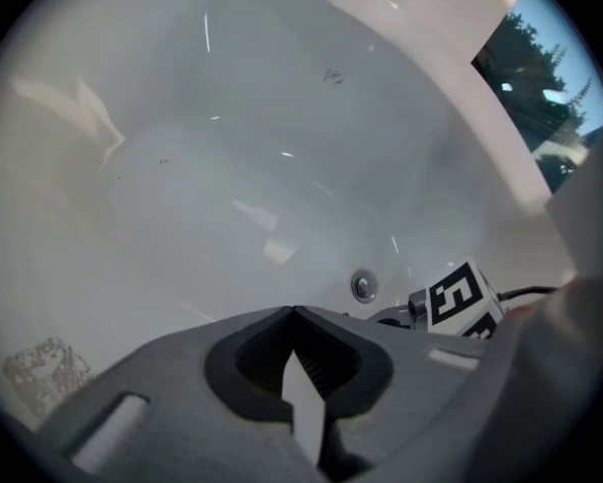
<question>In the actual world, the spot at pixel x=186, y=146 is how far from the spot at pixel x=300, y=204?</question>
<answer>~33 centimetres.</answer>
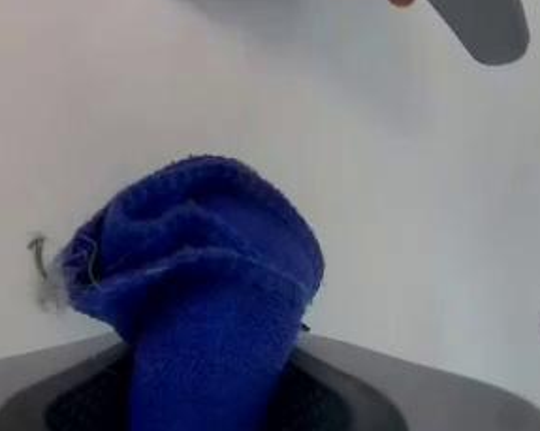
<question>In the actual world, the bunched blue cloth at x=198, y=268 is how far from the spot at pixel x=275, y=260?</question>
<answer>~3 centimetres.</answer>
